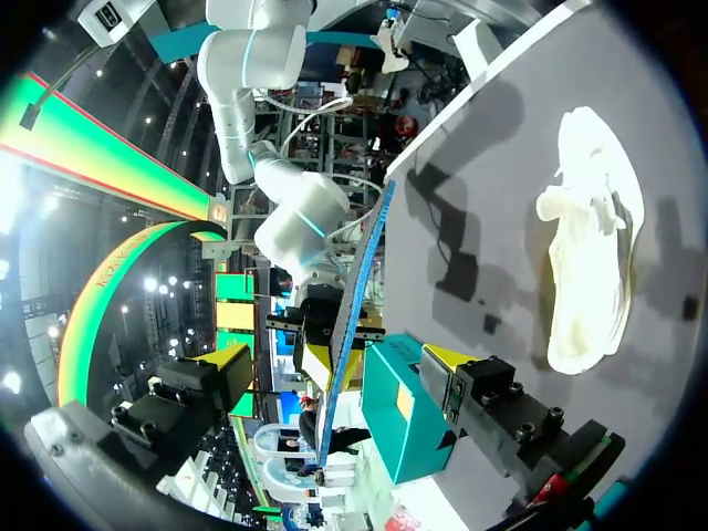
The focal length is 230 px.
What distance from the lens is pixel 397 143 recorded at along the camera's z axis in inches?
100.06

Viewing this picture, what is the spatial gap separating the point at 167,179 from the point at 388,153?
4.716 m

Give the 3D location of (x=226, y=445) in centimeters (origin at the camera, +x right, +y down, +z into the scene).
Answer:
(-393.6, 605.2, 525.0)

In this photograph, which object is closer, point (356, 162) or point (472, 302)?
point (472, 302)

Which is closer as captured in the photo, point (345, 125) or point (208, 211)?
point (345, 125)

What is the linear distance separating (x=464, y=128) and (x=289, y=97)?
259.5 centimetres

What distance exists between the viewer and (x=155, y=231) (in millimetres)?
3864

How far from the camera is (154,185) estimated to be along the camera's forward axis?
3.538 meters

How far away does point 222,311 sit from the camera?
6407 millimetres

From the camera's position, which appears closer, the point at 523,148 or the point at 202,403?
the point at 202,403

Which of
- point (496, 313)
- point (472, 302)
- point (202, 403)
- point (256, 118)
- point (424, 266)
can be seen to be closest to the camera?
point (202, 403)

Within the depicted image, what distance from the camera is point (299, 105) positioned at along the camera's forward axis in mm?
2289

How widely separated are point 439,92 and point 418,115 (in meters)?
0.509

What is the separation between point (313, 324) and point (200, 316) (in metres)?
7.331

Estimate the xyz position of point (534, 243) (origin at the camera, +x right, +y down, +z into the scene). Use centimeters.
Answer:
(28.9, -3.0, 26.9)

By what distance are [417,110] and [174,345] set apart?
22.983 feet

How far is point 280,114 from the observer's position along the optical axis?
2207 millimetres

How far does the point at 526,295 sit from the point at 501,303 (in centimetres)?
6.0

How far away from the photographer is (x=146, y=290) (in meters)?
3.833

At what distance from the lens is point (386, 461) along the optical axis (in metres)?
0.446

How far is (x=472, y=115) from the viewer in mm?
378

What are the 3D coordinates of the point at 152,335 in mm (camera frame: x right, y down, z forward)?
(-4521, 1702, 3914)

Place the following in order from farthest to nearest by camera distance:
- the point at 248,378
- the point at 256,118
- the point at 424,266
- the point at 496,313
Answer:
the point at 256,118 > the point at 424,266 > the point at 496,313 > the point at 248,378
